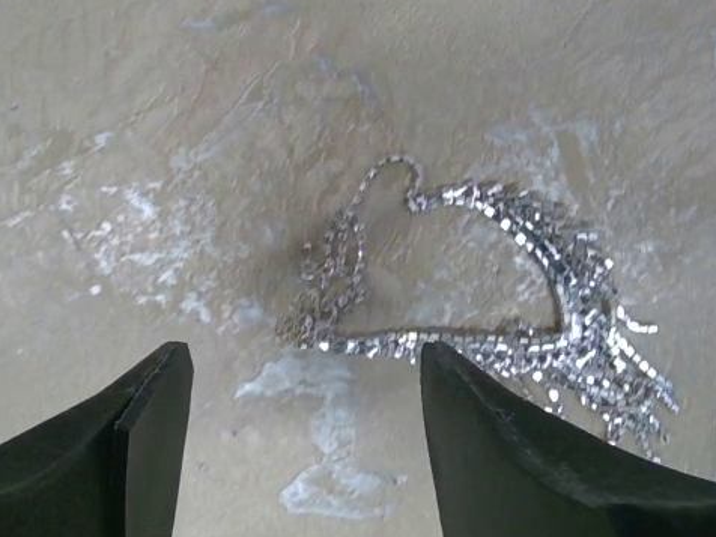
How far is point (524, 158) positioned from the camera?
0.554 ft

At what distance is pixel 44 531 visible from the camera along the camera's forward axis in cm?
6.6

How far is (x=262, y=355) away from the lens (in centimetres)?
18.0

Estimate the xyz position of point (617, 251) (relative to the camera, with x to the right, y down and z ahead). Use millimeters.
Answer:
(67, -4, 175)

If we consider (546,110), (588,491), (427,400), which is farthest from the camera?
(546,110)

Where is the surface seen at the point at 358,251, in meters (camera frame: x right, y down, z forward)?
(0.000, -0.004, 0.174)

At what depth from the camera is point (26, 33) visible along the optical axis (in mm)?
158

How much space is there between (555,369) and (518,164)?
5.7 centimetres

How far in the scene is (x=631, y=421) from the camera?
18.7cm

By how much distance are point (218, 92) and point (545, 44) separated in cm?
8.1

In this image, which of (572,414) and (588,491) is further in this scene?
(572,414)

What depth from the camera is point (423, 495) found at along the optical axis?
191 mm

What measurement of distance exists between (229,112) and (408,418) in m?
0.097

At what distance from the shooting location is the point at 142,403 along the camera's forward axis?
0.338ft

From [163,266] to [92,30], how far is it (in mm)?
62

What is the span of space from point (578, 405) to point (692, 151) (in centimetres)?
7.3

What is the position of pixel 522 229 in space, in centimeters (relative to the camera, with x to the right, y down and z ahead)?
(4.2, -1.0, 17.3)

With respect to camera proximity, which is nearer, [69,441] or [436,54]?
[69,441]

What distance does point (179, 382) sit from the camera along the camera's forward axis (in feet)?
0.436

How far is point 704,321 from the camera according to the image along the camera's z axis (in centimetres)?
18.0

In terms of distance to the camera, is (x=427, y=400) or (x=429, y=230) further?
(x=429, y=230)

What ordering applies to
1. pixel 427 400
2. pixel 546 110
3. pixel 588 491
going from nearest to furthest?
1. pixel 588 491
2. pixel 427 400
3. pixel 546 110

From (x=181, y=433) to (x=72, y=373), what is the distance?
0.201 feet
